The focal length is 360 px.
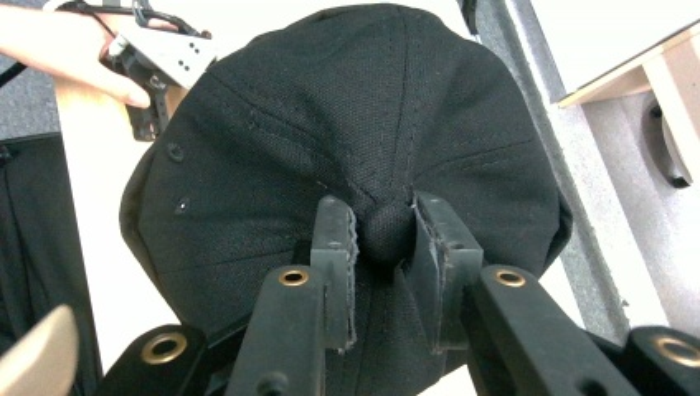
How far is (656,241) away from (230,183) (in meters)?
1.92

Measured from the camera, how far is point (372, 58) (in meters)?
0.12

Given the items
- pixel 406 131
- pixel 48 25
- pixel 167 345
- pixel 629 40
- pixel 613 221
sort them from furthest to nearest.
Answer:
pixel 613 221 > pixel 629 40 > pixel 48 25 > pixel 406 131 > pixel 167 345

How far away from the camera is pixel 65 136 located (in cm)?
39.8

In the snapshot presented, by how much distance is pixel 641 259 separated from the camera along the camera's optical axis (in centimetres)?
144.5

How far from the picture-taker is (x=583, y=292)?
1335 millimetres

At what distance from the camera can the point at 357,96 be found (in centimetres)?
11.4

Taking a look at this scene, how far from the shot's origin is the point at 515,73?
146.2 cm

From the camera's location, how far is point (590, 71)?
4.389 ft

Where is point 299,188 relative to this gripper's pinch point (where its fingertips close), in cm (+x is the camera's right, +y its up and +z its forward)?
(-2.5, 0.9, 0.7)

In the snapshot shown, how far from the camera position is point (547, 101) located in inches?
58.28

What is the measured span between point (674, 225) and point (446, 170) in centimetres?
198.5

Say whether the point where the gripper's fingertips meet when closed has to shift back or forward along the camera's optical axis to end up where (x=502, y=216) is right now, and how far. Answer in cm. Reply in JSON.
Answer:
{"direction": "forward", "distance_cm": 2.6}

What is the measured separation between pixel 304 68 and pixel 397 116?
3.7 cm

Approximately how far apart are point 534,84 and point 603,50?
255 millimetres

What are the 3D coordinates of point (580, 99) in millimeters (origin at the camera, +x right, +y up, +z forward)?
(947, 402, 1462)

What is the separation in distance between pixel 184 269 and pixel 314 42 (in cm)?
10.2

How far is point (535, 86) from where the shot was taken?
4.849 feet

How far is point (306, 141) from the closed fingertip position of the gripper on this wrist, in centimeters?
3.4

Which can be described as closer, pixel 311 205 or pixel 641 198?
pixel 311 205

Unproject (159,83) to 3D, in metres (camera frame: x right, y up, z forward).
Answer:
(-0.193, 0.116, 0.363)

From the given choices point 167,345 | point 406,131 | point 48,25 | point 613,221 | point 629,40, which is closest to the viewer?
point 167,345

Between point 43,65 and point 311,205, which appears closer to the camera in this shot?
point 311,205

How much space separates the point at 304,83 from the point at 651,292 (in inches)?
72.23

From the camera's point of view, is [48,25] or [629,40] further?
[629,40]

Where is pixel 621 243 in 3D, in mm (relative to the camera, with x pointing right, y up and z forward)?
(1095, -185, 1433)

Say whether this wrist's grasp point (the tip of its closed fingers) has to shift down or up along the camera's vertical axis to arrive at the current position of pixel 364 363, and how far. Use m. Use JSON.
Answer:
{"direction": "down", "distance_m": 0.047}
